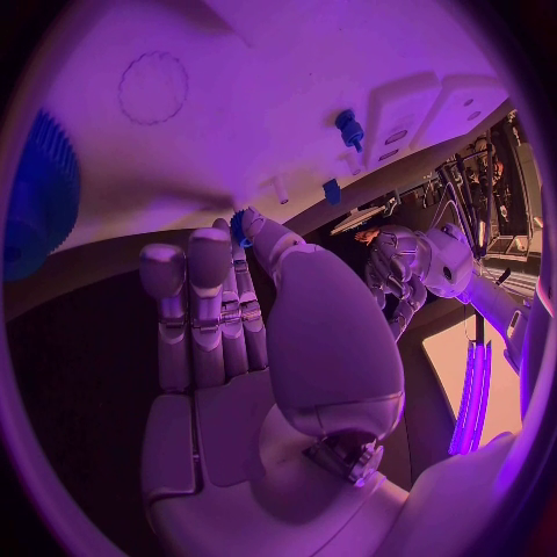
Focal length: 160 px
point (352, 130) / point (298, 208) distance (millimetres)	164
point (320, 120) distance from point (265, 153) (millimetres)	39
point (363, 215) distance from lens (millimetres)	1291
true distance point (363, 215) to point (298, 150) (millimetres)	1508
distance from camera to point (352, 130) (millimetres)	73
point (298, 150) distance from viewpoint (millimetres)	97
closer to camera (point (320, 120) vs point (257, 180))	point (320, 120)
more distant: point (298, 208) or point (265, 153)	point (298, 208)
